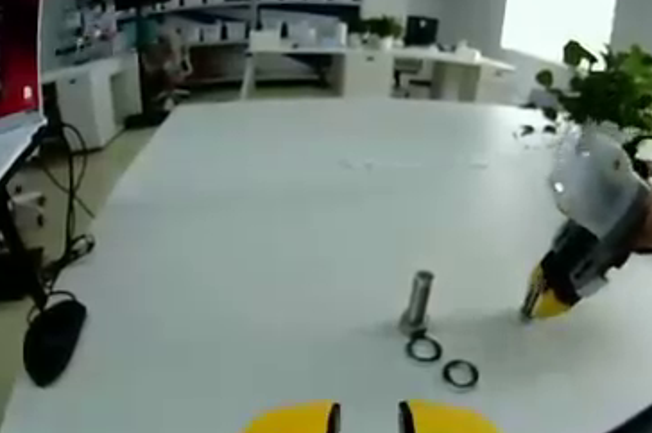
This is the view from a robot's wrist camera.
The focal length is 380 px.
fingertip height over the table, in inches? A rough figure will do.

About 7 inches

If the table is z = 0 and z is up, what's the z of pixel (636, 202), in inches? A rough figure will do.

About 7 inches

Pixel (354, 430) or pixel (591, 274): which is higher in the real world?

Pixel (591, 274)

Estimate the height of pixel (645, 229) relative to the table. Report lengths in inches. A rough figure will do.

About 6 inches

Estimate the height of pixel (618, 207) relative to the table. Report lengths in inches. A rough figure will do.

About 7 inches

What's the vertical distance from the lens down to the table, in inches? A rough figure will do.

About 11 inches

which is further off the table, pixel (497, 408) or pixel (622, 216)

Pixel (622, 216)

